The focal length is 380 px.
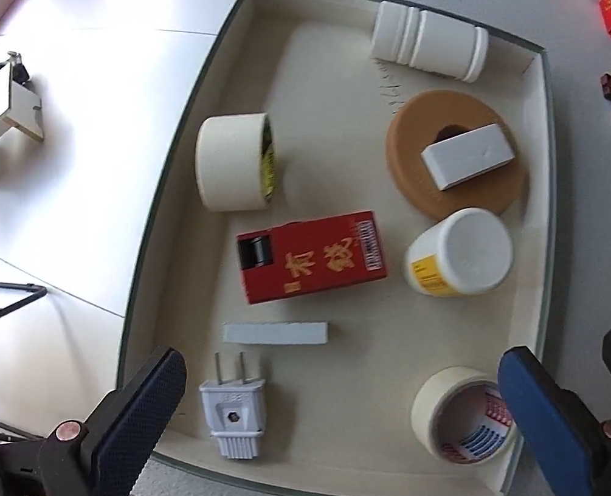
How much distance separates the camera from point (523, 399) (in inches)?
3.18

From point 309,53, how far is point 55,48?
111.3 centimetres

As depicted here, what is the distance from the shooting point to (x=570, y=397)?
68mm

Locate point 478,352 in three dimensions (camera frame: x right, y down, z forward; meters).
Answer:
(0.094, 0.058, 0.184)

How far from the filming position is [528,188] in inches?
7.66

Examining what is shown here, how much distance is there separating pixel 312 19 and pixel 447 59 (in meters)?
0.096

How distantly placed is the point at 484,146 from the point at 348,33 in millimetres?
118

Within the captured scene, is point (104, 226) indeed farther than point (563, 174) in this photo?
Yes

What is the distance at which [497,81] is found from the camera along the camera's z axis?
0.211m

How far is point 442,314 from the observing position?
0.612 ft

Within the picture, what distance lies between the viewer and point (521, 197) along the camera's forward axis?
0.642 ft

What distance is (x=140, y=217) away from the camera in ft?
2.423

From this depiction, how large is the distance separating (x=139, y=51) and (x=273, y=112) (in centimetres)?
85.7

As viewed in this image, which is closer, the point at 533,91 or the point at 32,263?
the point at 533,91

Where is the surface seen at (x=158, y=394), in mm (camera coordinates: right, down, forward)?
(-40, 39, 90)

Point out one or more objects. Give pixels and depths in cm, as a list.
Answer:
- tray [351, 427]: 17.8 cm
- grey bar [275, 334]: 16.4 cm
- tape roll [464, 416]: 17.7 cm
- red box [312, 256]: 16.8 cm
- grey plug [232, 414]: 16.6 cm

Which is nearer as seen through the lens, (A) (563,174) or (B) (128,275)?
(A) (563,174)

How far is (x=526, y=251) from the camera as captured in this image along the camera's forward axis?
18.7 cm
